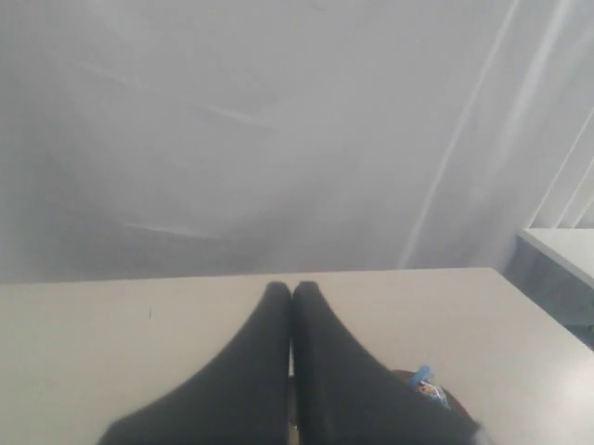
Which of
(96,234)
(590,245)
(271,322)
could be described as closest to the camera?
(271,322)

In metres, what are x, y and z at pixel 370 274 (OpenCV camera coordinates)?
(0.152, 0.148, 0.928)

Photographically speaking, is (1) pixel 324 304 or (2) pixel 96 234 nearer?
(1) pixel 324 304

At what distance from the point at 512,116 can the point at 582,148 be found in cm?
35.3

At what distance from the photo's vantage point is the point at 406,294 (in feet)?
2.95

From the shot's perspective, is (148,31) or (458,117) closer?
(148,31)

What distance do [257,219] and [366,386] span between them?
976 millimetres

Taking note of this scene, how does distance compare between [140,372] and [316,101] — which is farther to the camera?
[316,101]

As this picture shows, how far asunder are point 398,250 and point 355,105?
19.63 inches

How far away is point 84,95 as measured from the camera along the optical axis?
0.76 m

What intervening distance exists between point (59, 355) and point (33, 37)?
467 mm

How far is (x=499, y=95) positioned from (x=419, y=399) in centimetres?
123.5

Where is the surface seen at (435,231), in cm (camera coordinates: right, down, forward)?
(40.6, 8.4, 132.9)

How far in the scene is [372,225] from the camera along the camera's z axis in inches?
47.79

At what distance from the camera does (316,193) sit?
1076mm

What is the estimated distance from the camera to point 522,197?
1.40m

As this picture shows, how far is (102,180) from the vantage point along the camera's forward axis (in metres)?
0.84

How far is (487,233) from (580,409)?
73.2cm

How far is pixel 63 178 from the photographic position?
2.652 feet

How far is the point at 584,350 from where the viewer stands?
0.91 meters

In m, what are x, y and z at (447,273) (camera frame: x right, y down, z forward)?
(0.344, 0.160, 1.039)

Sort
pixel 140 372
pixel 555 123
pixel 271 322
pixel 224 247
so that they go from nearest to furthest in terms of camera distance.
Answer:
pixel 271 322
pixel 140 372
pixel 224 247
pixel 555 123

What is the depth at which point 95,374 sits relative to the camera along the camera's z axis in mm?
540
